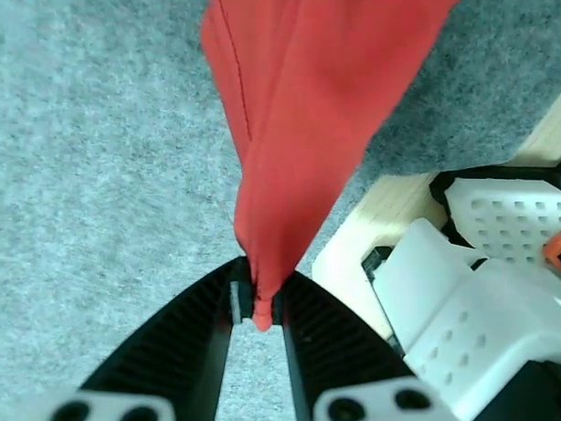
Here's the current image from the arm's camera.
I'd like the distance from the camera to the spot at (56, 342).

It's 0.223 m away.

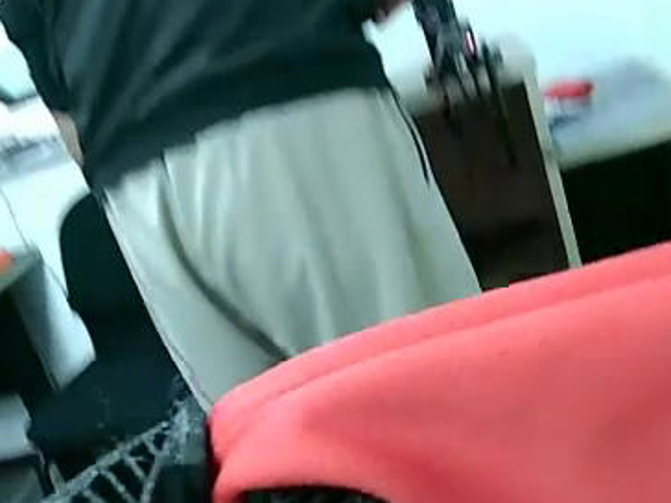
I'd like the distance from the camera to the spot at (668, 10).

It's 1.560 m away.

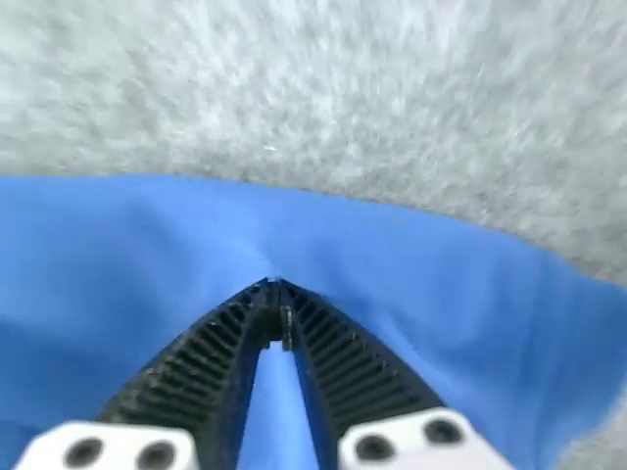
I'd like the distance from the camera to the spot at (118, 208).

It's 0.133 m away.

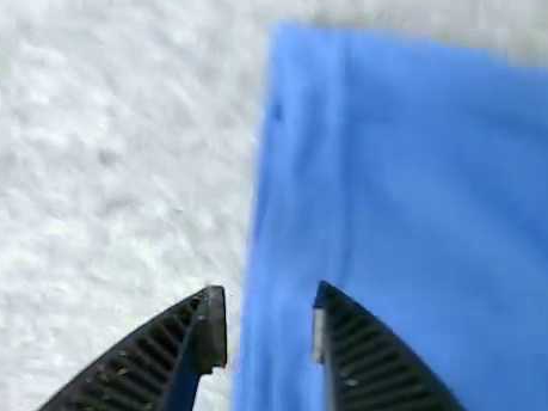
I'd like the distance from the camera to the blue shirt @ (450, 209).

It's 0.164 m away.

